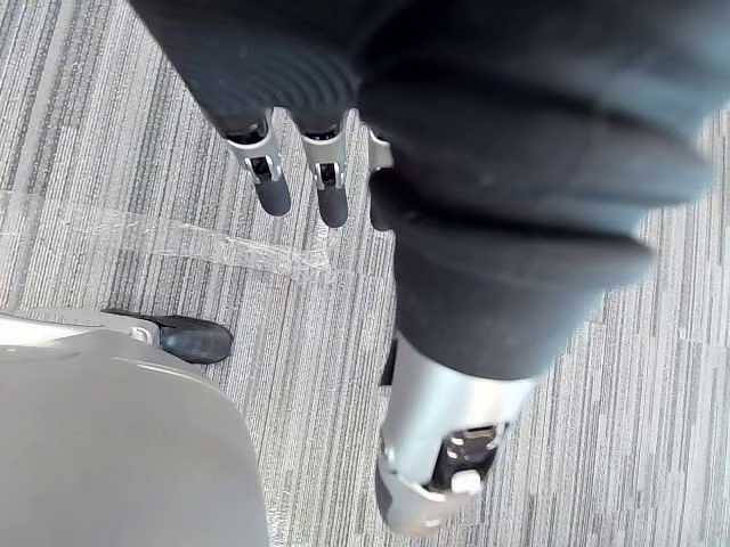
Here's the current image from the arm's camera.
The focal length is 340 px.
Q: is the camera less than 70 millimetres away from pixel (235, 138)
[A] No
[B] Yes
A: [A]
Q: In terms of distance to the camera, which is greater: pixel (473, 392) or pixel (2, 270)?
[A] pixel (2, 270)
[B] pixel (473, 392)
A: [A]
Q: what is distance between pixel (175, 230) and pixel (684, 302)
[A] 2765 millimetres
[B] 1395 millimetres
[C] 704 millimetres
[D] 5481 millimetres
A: [B]
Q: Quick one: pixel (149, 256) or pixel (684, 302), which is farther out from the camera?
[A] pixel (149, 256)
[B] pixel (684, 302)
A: [B]
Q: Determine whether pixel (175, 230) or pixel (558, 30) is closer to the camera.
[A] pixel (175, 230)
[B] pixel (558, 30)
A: [B]
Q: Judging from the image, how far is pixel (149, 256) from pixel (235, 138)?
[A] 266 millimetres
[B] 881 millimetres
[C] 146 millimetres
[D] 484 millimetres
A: [D]
